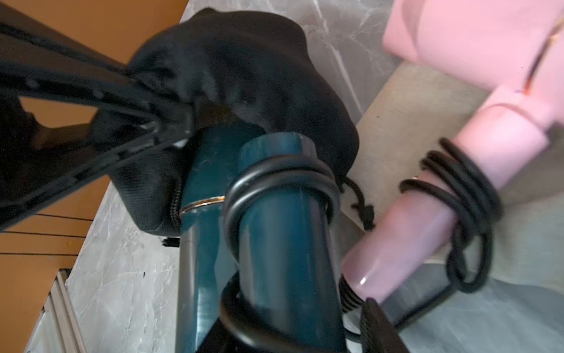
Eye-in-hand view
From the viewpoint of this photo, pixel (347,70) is 24 cm away.
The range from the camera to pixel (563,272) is 12 cm.
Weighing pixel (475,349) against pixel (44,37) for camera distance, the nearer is pixel (44,37).
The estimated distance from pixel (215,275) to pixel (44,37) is 9 cm.
